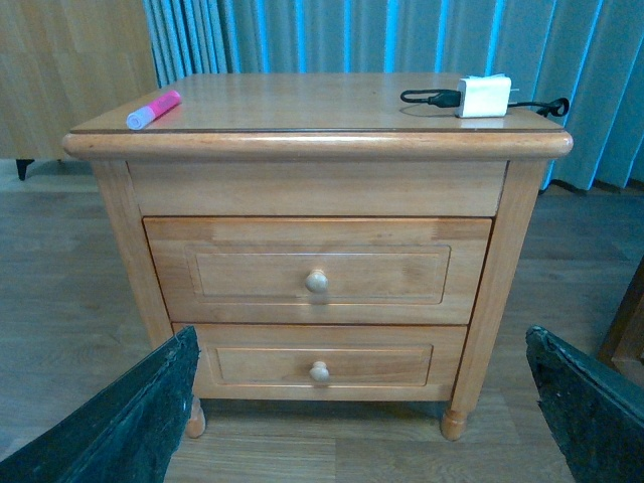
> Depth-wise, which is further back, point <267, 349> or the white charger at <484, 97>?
Point <267, 349>
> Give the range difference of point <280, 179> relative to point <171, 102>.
-64 millimeters
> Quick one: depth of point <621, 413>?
72 millimeters
